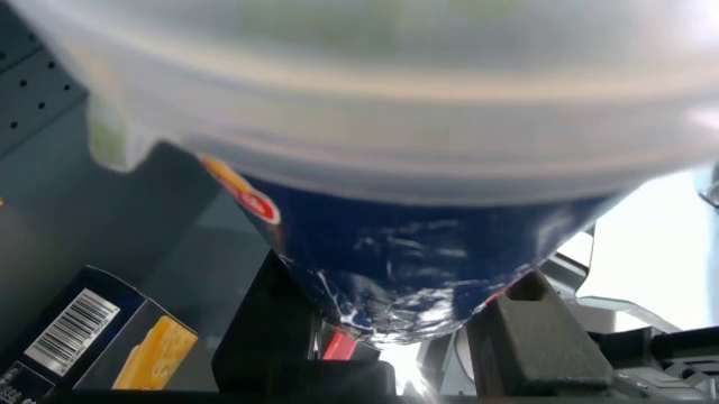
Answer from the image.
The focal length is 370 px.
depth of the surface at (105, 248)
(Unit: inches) 10.7
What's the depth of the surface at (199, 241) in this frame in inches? 11.5
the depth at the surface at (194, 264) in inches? 11.1
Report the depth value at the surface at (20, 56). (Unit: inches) 10.5
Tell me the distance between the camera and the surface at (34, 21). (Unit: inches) 10.5
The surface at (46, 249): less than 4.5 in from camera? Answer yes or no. no
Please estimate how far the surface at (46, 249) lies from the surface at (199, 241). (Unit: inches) 4.0
